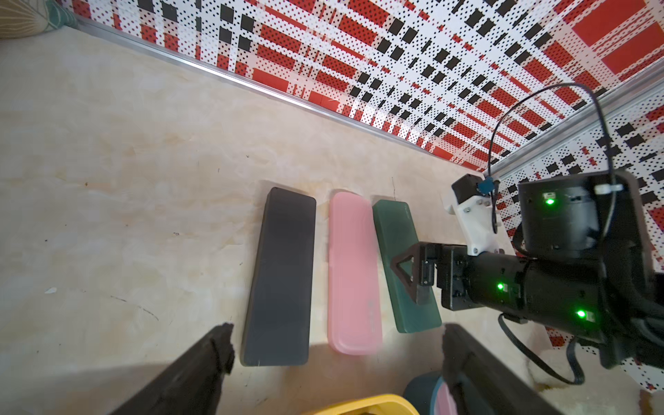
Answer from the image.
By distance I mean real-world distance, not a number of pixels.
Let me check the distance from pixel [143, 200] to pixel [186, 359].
25.8 centimeters

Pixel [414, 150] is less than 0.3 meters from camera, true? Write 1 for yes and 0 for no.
0

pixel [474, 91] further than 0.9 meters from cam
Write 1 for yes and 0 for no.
0

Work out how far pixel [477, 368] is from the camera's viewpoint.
7.2 centimeters

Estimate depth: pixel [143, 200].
26.2 centimeters

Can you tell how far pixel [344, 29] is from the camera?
39.3 centimeters

